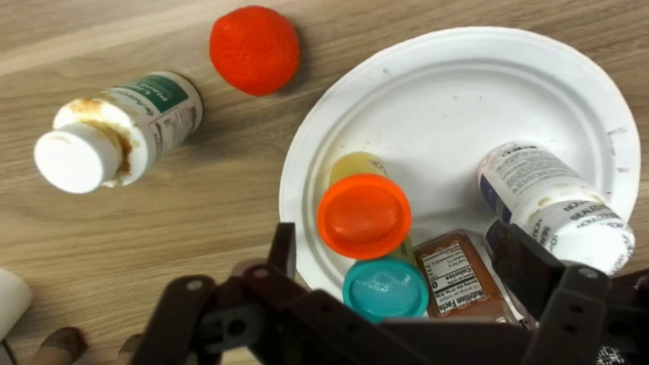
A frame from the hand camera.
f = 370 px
Input: Not the length, the width: how wide is the lid at 363,208 (inches)?
Output: 1.9
Input: Can you tell how far the orange ball at 253,38 is from the camera (inches)?
Output: 6.8
Input: What depth does the camera see the lid at 363,208 at (inches)?
Output: 7.7
Input: Next, the distance between the lid at 363,208 and the orange ball at 253,38. Give it in inches.
Output: 3.9
